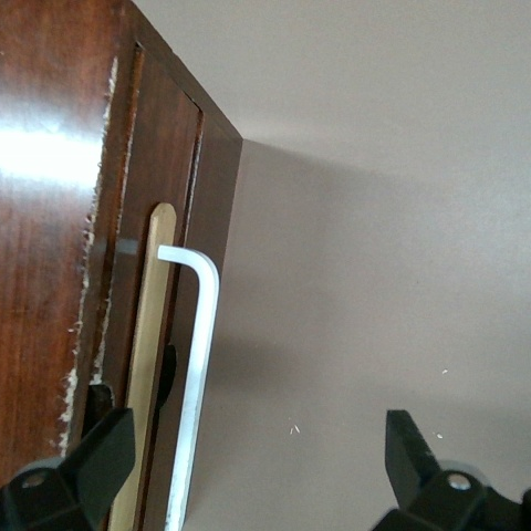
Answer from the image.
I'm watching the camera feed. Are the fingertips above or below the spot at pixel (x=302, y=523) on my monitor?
above

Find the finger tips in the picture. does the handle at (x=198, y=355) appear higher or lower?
higher

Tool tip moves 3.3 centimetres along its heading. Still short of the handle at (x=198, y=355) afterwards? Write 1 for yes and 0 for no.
1

